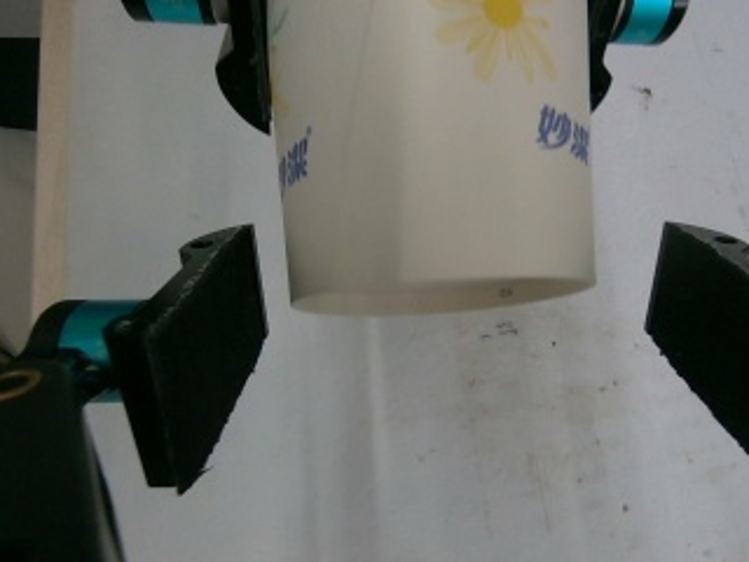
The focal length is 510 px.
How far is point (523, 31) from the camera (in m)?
0.074
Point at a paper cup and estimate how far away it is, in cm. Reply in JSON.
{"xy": [436, 165], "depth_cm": 7.3}
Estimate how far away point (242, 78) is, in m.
0.097
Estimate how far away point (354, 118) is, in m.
0.075
